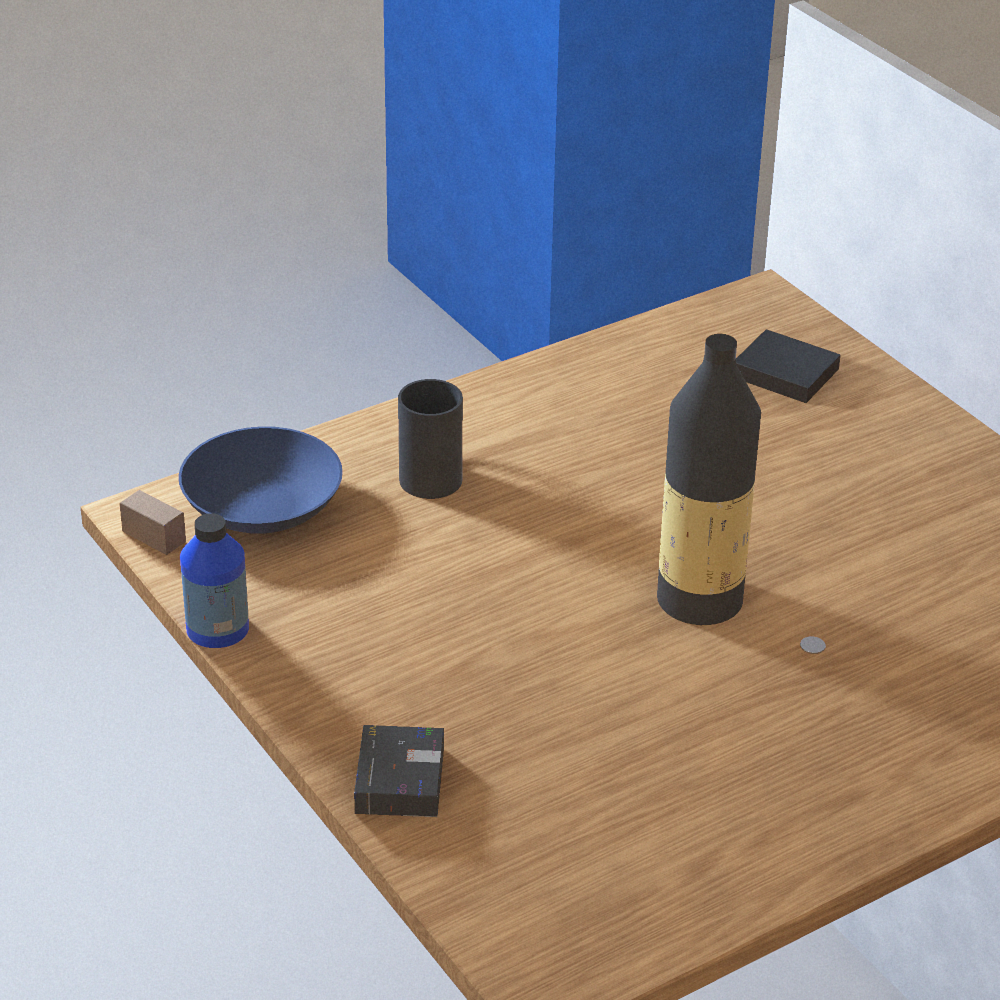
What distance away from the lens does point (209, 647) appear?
2.357m

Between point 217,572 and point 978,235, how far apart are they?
0.917 meters

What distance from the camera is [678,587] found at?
2.377 m

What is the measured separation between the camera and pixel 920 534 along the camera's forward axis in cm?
252.0

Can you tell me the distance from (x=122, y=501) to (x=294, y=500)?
0.608 ft

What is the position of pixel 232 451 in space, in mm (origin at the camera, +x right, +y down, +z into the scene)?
(-290, -53, 2576)

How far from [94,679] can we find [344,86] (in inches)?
80.05

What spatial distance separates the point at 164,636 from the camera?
12.486ft

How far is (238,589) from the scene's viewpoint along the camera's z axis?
232.8 centimetres

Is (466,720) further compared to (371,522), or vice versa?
(371,522)

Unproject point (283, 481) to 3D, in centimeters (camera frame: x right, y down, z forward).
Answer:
(-23.4, -2.0, 257.1)

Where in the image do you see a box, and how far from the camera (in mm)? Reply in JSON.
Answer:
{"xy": [787, 365], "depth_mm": 2734}

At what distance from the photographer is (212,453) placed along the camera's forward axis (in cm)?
256.3

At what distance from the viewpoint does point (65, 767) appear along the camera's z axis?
356.1 centimetres

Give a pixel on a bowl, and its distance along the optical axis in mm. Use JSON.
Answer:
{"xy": [261, 478], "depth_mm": 2575}

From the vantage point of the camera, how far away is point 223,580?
7.573 feet

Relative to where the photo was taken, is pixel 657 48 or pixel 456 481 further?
pixel 657 48

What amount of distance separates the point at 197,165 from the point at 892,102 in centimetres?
263.6

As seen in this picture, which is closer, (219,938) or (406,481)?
(406,481)
